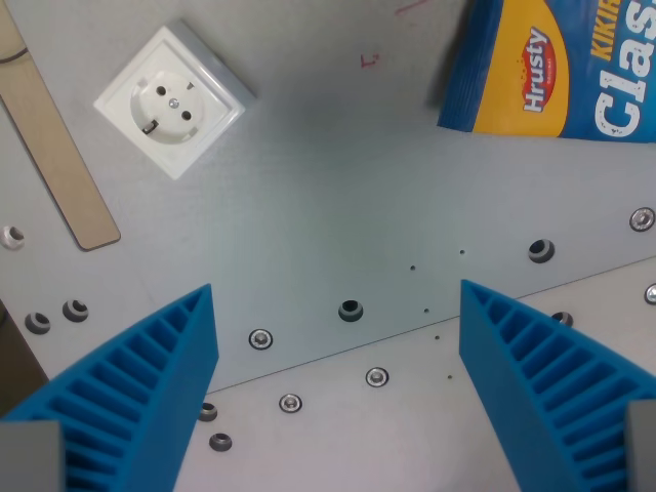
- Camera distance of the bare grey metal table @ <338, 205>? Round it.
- approx. 36 centimetres
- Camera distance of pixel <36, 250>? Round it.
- approx. 36 centimetres
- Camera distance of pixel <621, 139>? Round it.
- approx. 32 centimetres
